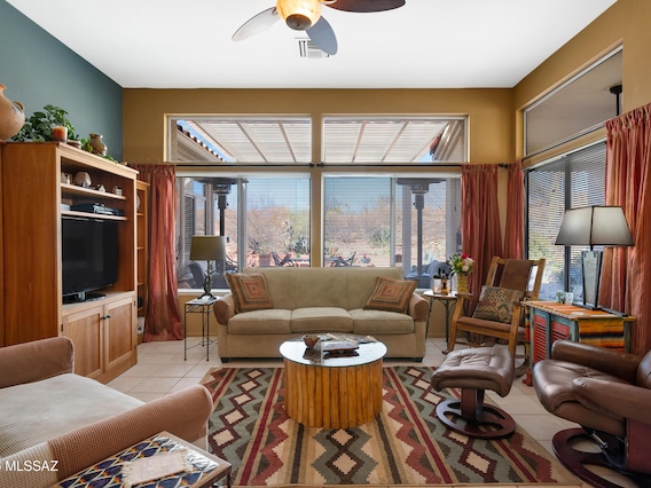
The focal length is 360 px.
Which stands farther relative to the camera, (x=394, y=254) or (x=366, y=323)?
(x=394, y=254)

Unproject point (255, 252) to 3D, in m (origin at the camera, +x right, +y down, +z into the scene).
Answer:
(-0.94, 0.11, 4.84)

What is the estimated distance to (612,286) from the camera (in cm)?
278

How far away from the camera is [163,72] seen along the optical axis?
4151mm

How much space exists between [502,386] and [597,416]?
0.47 metres

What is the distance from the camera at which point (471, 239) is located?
4510 millimetres

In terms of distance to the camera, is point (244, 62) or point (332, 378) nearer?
point (332, 378)

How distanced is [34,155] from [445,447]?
338 cm

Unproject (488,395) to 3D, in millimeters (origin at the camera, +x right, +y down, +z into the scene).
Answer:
(1315, 1222, 2896)

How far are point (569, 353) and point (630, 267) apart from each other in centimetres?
86

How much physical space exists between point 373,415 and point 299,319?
4.53ft

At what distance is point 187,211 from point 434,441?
400 cm

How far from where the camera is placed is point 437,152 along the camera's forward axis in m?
4.80

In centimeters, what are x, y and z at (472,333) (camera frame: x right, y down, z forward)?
(178, 108, 434)

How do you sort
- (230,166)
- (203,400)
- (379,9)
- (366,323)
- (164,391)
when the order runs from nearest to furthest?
(203,400) → (379,9) → (164,391) → (366,323) → (230,166)

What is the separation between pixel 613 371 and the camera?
7.24 feet

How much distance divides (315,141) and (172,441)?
13.1 ft

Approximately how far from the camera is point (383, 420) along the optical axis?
8.08 ft

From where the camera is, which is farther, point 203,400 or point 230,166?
point 230,166

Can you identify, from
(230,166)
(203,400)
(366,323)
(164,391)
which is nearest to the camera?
(203,400)

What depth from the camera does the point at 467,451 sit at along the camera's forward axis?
2.10 m

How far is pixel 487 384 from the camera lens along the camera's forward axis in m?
2.18

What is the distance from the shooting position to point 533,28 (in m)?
3.28
